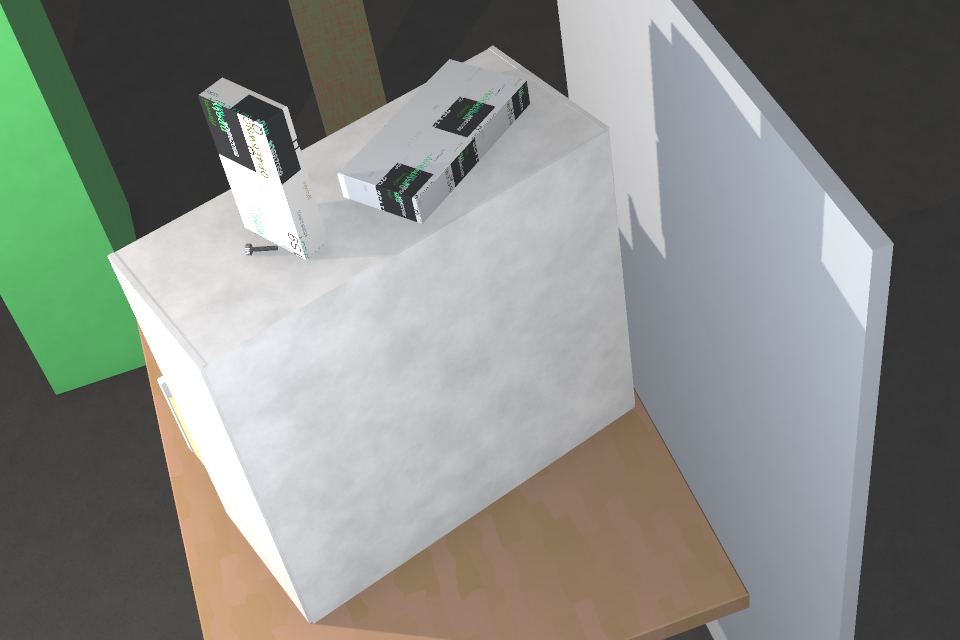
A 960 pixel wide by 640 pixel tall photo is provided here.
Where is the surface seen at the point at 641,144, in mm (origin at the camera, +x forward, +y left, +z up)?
(1813, -211, 229)

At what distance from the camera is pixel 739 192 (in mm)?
1502

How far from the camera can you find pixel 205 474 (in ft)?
5.89

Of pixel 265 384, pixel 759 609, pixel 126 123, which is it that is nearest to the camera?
pixel 265 384

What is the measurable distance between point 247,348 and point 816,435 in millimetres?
630

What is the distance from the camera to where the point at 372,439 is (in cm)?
149.6

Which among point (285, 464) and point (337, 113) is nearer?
point (285, 464)

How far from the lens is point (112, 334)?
294.1cm

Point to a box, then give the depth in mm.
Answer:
[264,166], 1303 mm

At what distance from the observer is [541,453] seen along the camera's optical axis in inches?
67.04

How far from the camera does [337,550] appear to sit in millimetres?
1566

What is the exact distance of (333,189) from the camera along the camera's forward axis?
1445 mm

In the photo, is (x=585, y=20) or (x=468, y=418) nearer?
(x=468, y=418)

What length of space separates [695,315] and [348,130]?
569 mm

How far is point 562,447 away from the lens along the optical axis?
1.72 meters

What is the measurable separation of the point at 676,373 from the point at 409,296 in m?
0.73

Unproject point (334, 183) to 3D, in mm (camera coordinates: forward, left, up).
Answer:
(1451, 152, 143)

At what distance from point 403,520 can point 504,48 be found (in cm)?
225.6
